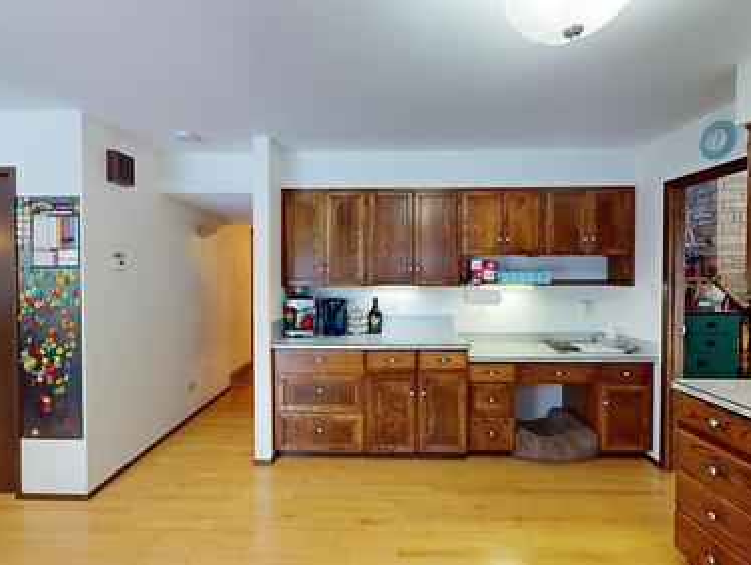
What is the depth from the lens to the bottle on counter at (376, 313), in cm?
398.3
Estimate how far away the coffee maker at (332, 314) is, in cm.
390.4
